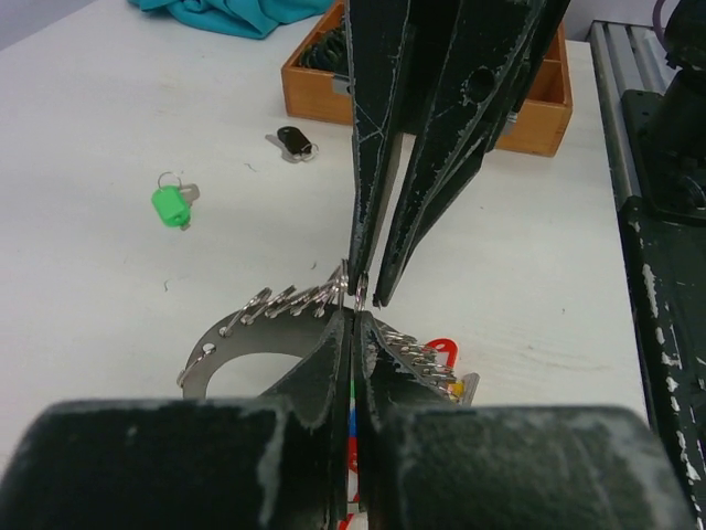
the point at 147,266 range from camera:
11.9 inches
est. distance the point at 482,223 to the point at 147,83:
15.6 inches
farther from camera (the point at 436,279 vs the point at 147,83):
the point at 147,83
the point at 539,108 depth estimate:
14.1 inches
